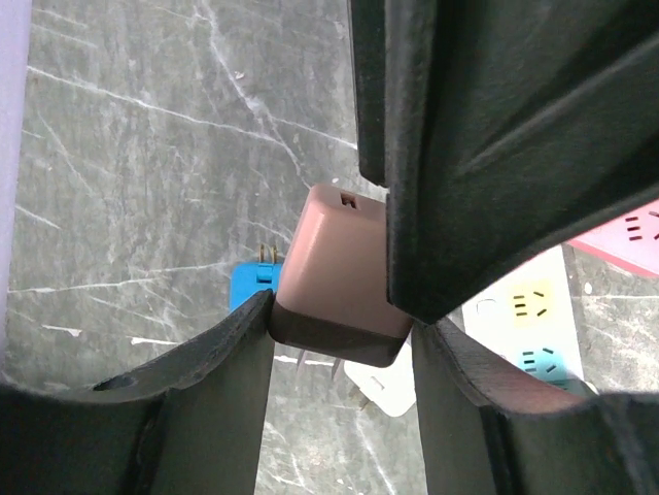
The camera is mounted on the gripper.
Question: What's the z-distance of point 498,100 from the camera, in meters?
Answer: Approximately 0.060 m.

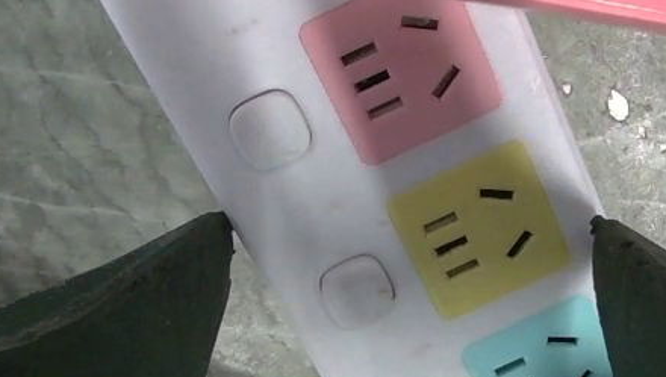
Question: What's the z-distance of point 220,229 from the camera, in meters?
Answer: Approximately 0.146 m.

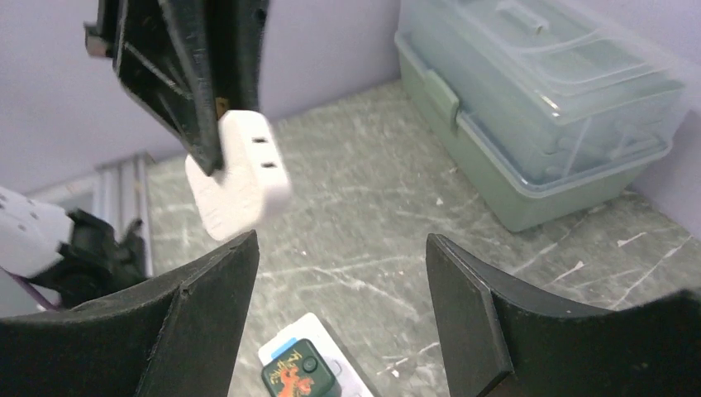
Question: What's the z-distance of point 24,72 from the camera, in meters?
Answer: Approximately 0.516 m.

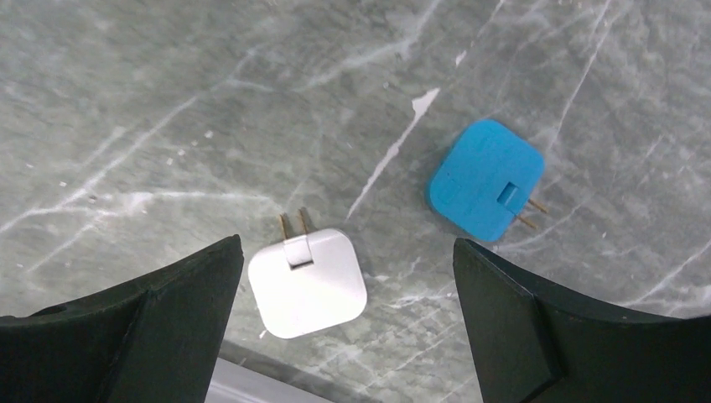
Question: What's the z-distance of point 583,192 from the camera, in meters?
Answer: Approximately 0.239 m.

